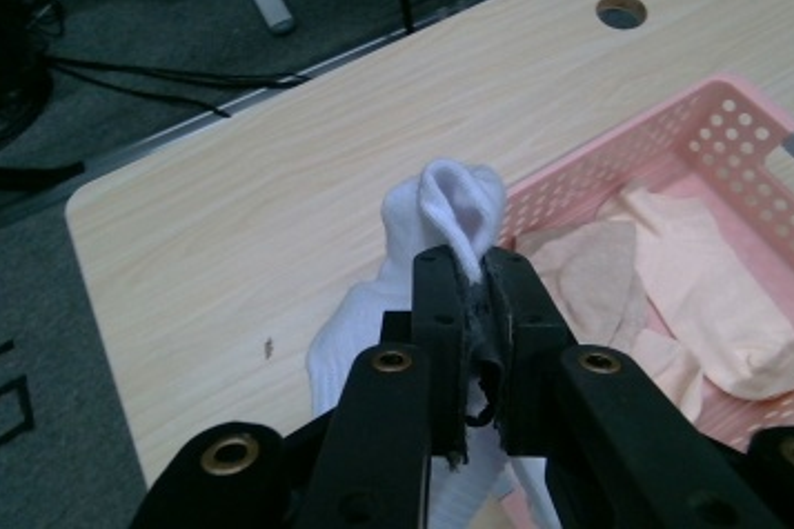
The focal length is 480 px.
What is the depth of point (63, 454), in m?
0.945
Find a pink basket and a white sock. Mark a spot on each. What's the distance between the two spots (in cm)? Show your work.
Pink basket: pixel (695, 145), depth ≈ 38.5 cm
White sock: pixel (723, 318), depth ≈ 34.8 cm
Offset across the image ≈ 13.5 cm
Depth offset = 38.5 − 34.8 = 3.7 cm
Straight-line distance = √(offset across the image² + depth offset²) = √(13.5² + 3.7²) = 14.0 cm
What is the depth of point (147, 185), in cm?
42.3
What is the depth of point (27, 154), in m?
1.245
